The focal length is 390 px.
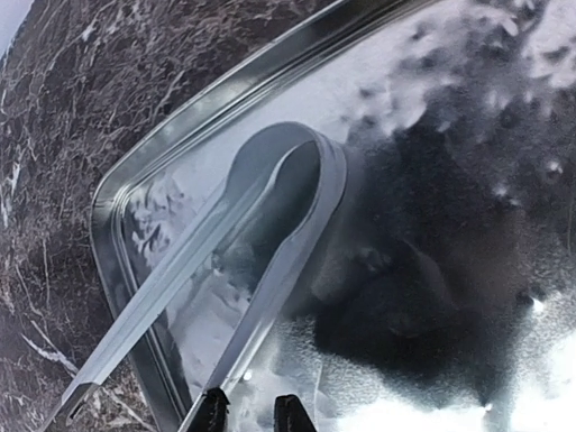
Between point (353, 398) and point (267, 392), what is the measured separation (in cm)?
2.8

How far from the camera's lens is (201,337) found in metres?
0.124

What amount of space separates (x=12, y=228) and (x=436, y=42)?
0.227 meters

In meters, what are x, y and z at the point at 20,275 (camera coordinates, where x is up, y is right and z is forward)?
(-0.035, -0.154, 0.184)

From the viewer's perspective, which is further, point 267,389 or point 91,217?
point 91,217

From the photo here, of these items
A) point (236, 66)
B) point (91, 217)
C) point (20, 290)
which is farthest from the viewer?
point (20, 290)

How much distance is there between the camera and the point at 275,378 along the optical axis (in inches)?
4.45

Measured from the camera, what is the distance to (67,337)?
165mm

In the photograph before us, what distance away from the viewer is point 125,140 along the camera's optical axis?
13.6 centimetres

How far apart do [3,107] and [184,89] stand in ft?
0.504

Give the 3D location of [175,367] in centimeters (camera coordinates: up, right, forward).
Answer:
(-5.7, -4.1, 13.1)

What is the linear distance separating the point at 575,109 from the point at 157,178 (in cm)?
12.9

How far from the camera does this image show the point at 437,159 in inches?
3.54

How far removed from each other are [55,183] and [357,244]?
0.471 feet

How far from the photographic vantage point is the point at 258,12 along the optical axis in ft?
0.356

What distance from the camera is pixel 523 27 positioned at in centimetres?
7.7

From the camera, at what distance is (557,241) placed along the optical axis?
0.257 feet

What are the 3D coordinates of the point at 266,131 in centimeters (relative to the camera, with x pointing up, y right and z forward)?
(2.4, -0.6, 10.8)

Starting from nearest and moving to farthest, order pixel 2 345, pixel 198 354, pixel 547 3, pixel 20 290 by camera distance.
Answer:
1. pixel 547 3
2. pixel 198 354
3. pixel 20 290
4. pixel 2 345

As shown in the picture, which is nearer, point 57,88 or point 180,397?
point 180,397

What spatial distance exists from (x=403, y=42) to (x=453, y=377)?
88 mm

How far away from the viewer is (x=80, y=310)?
158mm

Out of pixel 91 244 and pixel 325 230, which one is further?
pixel 91 244
